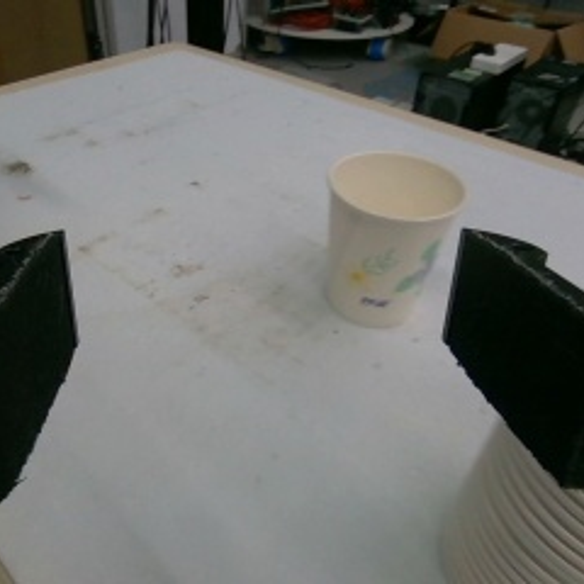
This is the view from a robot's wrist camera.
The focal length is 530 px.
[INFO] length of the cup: 3.8 in.
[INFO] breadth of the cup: 2.2 in.
